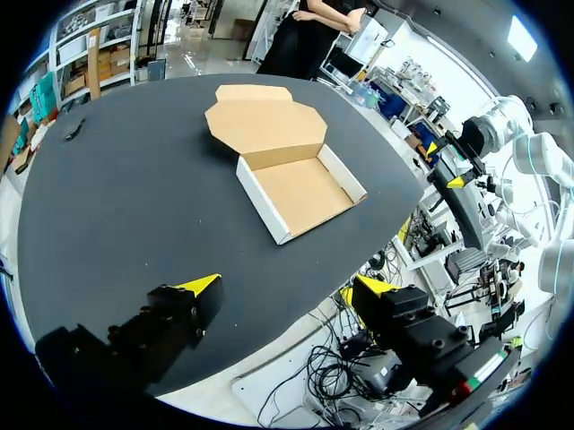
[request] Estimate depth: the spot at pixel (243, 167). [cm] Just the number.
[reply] 27.4
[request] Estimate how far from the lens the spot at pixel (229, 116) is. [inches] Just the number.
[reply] 11.4
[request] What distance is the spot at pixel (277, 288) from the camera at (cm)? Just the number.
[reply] 23.6
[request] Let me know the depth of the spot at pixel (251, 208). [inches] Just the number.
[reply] 11.1
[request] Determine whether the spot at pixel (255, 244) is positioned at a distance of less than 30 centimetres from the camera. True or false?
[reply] true
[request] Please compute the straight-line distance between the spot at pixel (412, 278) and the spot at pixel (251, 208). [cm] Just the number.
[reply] 177.0
